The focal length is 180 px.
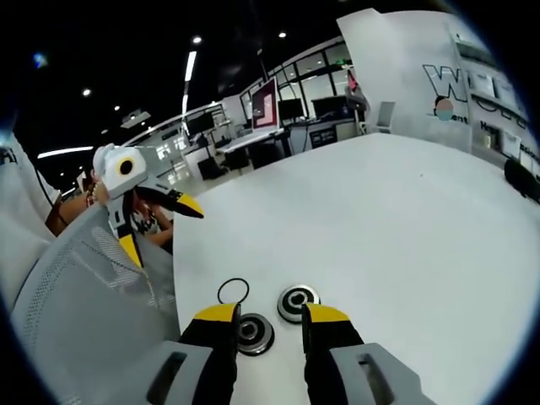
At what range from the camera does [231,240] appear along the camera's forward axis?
0.303 m

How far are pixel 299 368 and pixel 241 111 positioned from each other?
5952mm

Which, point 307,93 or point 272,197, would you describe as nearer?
point 272,197

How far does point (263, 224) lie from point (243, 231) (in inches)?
1.52

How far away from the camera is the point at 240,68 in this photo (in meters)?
3.200

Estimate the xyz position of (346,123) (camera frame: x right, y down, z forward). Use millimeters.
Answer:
(992, -1229, 1990)

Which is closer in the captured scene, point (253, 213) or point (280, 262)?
point (280, 262)

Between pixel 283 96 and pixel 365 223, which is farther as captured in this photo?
pixel 283 96

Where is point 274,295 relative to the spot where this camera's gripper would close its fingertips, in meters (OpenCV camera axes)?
(0.000, 0.030, 0.066)

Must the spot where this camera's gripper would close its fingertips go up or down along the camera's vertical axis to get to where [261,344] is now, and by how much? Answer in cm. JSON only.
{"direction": "down", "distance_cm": 5.2}

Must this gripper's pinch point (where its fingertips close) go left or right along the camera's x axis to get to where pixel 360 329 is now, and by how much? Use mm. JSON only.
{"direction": "right", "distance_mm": 81}

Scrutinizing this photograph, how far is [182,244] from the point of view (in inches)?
13.10

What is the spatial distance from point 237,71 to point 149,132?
3195 mm

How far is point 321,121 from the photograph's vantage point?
192.3cm

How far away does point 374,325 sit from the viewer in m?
0.127

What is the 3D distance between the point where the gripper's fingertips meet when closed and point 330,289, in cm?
8.4

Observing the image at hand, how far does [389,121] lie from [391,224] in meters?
2.001

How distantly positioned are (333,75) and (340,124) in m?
1.745

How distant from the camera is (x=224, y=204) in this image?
0.444 metres

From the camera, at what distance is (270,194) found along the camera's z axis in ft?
1.401

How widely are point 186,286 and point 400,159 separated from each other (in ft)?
2.158

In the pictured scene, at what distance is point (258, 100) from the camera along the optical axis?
2.470 ft

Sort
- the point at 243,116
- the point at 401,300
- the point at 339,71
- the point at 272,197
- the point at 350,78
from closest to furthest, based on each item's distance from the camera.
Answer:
the point at 401,300
the point at 272,197
the point at 350,78
the point at 339,71
the point at 243,116

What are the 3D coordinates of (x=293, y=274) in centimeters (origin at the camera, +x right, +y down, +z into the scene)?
(2.7, 7.2, 21.2)

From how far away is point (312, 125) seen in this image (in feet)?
6.189

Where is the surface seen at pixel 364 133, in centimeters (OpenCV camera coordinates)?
(125.1, -111.7, 199.7)

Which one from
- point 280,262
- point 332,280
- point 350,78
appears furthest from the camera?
point 350,78
